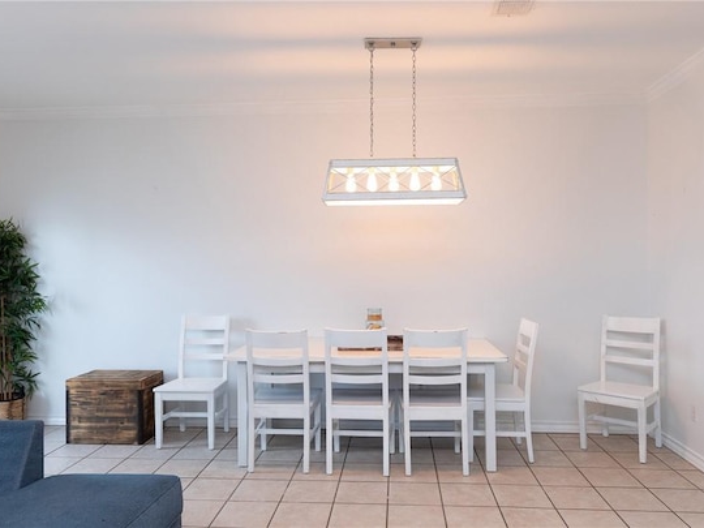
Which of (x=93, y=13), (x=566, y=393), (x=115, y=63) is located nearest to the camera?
(x=93, y=13)

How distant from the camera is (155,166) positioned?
4751mm

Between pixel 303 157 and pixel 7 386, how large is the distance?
9.79 feet

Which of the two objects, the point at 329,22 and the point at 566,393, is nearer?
the point at 329,22

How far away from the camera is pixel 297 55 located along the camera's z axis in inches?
142

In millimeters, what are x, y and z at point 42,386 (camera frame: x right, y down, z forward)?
(-2564, 1014, 4774)

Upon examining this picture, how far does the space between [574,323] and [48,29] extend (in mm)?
4033

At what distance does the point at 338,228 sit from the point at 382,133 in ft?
2.73

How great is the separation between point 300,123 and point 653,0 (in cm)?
259

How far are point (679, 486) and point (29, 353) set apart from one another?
15.5ft

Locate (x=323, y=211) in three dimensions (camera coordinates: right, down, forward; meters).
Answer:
(-0.22, -0.42, 4.64)

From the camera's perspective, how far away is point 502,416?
15.0 feet

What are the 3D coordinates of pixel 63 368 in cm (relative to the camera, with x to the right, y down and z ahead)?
(-239, 86, 477)

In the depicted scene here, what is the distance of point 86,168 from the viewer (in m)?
4.79

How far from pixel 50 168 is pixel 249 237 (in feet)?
5.88

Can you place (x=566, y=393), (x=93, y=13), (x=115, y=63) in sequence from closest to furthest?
(x=93, y=13), (x=115, y=63), (x=566, y=393)

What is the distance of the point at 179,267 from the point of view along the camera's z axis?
15.6 feet

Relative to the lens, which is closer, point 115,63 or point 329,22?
point 329,22

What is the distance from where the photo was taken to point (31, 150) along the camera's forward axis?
4.82 metres

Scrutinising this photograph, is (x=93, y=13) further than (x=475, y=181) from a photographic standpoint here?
No

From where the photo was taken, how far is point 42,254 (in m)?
4.79

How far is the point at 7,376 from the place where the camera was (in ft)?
15.0

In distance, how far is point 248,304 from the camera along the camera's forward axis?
185 inches
